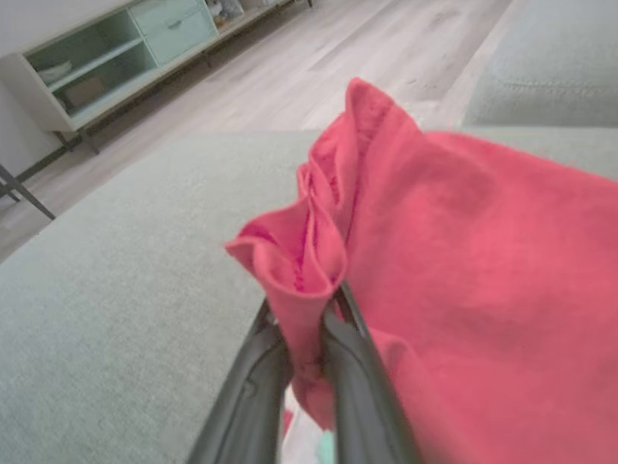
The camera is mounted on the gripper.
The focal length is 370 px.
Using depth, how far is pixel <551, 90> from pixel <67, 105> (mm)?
Roughly 2158 mm
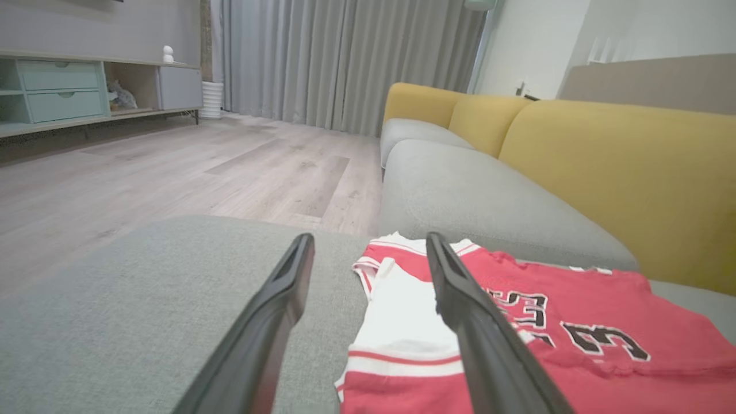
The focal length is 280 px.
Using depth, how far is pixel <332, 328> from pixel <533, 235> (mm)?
Roughly 523 mm
